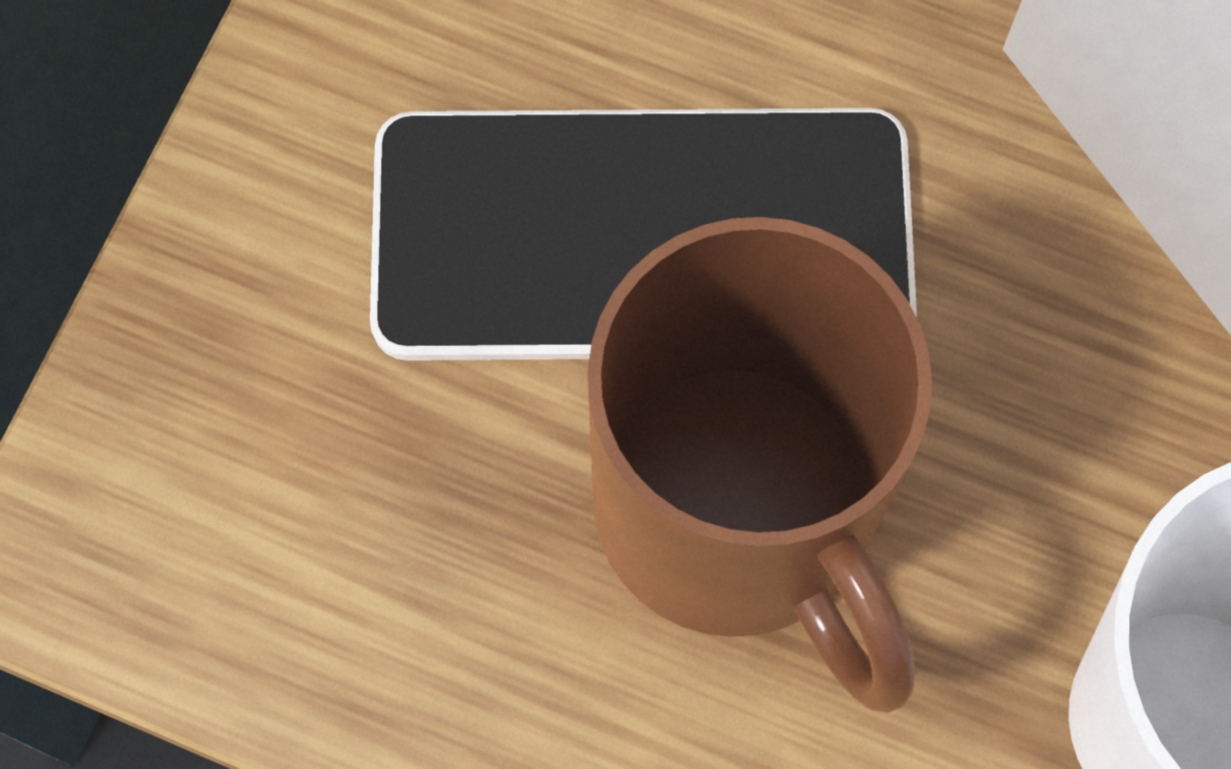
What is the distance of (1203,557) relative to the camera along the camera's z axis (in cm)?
51.5

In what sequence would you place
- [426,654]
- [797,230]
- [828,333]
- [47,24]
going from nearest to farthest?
[797,230], [828,333], [426,654], [47,24]

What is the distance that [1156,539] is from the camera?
17.94 inches

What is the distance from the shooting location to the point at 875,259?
1.917 feet

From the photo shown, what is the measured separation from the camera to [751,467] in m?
0.571

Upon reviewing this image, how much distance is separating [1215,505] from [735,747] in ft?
0.483

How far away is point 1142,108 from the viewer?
556 millimetres

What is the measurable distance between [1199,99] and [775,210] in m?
0.122

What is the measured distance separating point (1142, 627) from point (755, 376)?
0.124 m

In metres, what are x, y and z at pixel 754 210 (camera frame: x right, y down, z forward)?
(0.039, -0.049, 0.588)

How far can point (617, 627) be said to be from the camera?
0.562 m

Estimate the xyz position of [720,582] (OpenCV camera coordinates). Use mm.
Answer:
(25, 47, 496)

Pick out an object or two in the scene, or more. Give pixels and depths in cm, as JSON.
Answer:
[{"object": "mug", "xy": [760, 437], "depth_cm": 57.3}]

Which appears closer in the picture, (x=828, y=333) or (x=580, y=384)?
(x=828, y=333)

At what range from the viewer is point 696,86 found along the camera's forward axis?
1.998 ft

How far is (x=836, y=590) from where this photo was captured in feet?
1.824

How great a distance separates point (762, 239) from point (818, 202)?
11.1cm

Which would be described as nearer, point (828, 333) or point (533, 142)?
point (828, 333)
